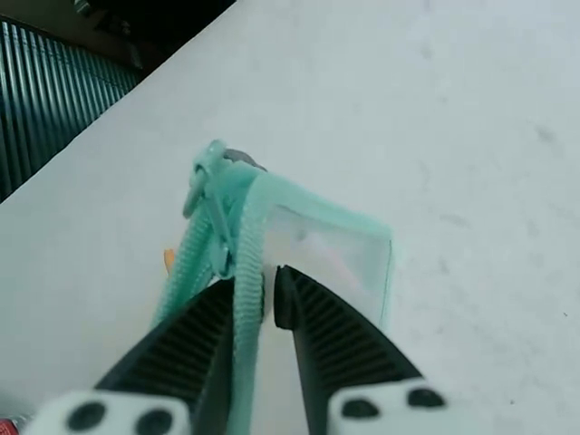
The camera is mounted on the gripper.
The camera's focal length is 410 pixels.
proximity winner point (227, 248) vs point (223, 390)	point (223, 390)
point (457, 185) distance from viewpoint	0.266m
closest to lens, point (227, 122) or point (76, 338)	point (227, 122)
